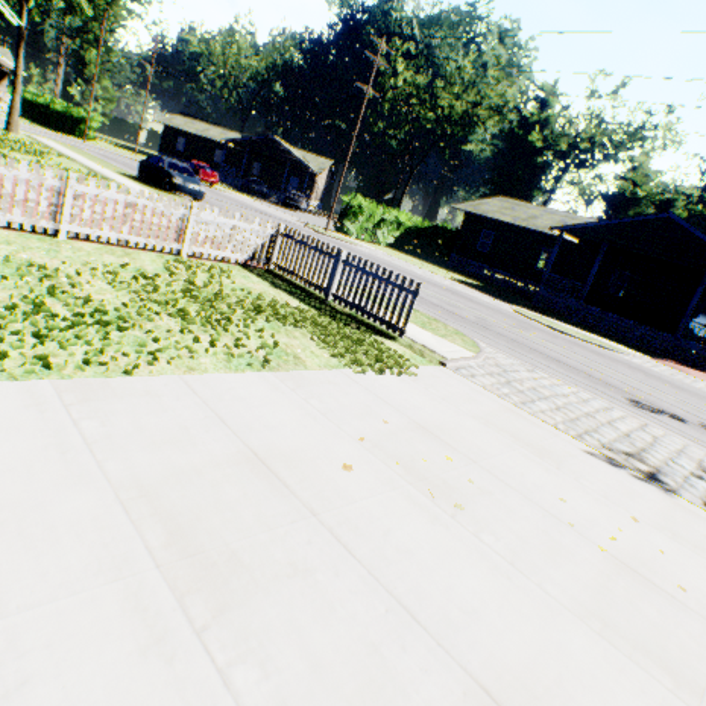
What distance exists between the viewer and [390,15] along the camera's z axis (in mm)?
62637

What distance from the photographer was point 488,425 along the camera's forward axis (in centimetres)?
701

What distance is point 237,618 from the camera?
2.84 metres

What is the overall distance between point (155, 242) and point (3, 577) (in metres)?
9.20

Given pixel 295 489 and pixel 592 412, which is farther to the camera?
pixel 592 412

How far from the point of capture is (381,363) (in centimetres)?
825

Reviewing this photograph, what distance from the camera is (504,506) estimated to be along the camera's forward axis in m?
4.98

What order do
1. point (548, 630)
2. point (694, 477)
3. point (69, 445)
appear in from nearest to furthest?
1. point (548, 630)
2. point (69, 445)
3. point (694, 477)

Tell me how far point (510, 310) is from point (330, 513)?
64.7 ft

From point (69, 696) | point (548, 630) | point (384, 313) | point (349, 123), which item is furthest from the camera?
point (349, 123)

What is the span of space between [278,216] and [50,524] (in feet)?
103

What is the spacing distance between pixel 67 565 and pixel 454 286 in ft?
75.7

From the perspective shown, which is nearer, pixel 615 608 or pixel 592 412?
pixel 615 608

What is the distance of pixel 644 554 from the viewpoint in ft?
16.2

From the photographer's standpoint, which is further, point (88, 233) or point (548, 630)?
point (88, 233)

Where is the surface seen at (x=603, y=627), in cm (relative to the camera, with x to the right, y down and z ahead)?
(187, 204, 373)

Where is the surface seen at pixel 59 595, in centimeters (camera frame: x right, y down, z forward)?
(-153, 126, 263)

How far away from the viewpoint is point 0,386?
4216mm

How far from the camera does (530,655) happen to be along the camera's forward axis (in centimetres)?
326

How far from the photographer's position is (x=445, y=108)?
46.2m

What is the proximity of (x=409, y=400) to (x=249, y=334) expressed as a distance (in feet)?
8.67

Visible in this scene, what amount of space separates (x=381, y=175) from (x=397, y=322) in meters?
66.8

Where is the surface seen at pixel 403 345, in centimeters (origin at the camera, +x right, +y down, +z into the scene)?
(102, -18, 980)
